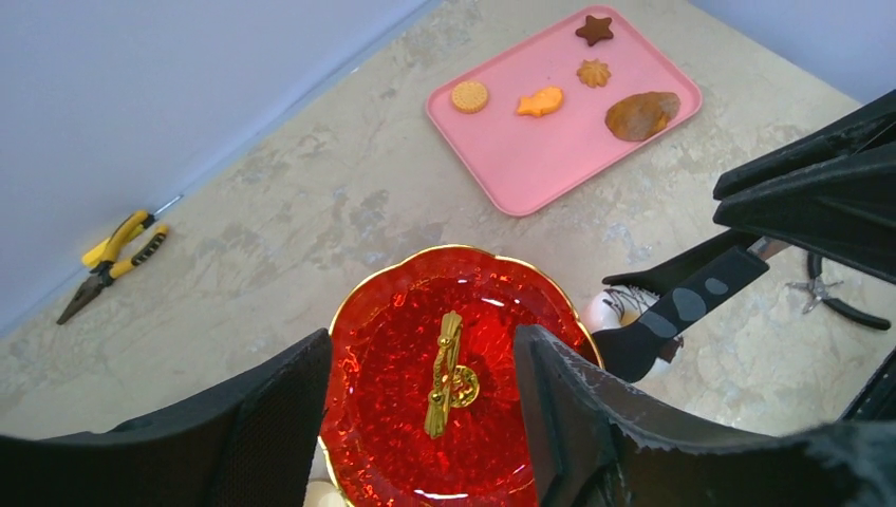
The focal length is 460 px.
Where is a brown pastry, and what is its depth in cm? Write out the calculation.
Location: (642, 113)
Endpoints: (634, 95), (654, 134)
Size in the image = sqrt((654 - 634)^2 + (134 - 95)^2) = 44 px
Real size ≈ 5.5 cm
Depth = focal length * real size / size in the image = 460 * 5.5 / 44 = 57.5 cm
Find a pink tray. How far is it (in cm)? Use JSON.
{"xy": [530, 157], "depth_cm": 56.7}
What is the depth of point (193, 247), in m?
0.563
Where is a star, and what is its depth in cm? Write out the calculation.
Location: (592, 32)
Endpoints: (576, 30), (610, 30)
Size in the image = 610 - 576 = 34 px
Real size ≈ 4.5 cm
Depth = focal length * real size / size in the image = 460 * 4.5 / 34 = 60.9 cm
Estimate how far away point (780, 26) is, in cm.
60.1
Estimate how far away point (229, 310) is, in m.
0.531
